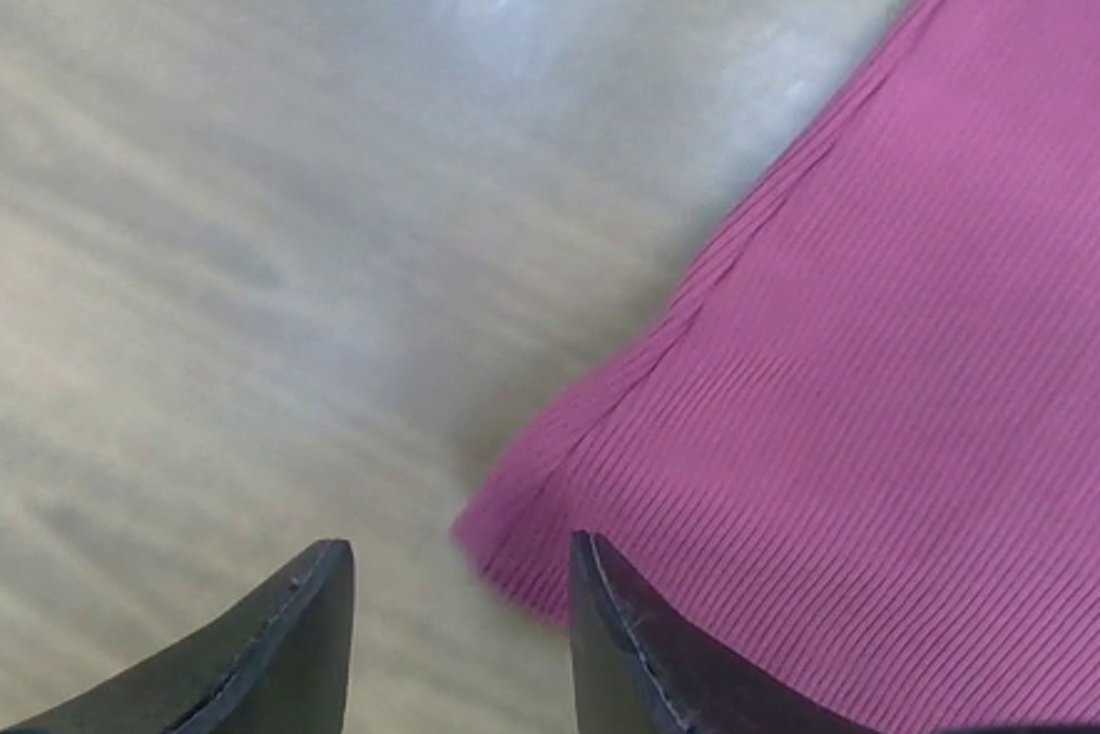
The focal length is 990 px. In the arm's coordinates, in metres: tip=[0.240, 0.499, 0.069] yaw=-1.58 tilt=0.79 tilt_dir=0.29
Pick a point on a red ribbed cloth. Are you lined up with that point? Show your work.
Red ribbed cloth: at (939, 441)
Where the gripper would land if lowered straight down: (519, 514)
Error right in the picture ≈ 0.072 m
Error up in the picture ≈ 0.015 m
Picture right, in the arm's axes = (cos(yaw), sin(yaw)) = (cos(-1.58), sin(-1.58)) = (-0.009, -1.000)
Picture up, in the arm's axes = (-sin(yaw), cos(yaw)) = (1.000, -0.009)
Move = error right · picture right + error up · picture up = 0.072 · (-0.009, -1.000) + 0.015 · (1.000, -0.009) = (0.014, -0.072) m
New position = tip + move = (0.240, 0.499) + (0.014, -0.072) = (0.254, 0.427) m
Length of the move = √(0.014² + (-0.072)²) = 0.073 m
Lined up (within 0.02 m)? 0.073 ≥ 0.02, so no
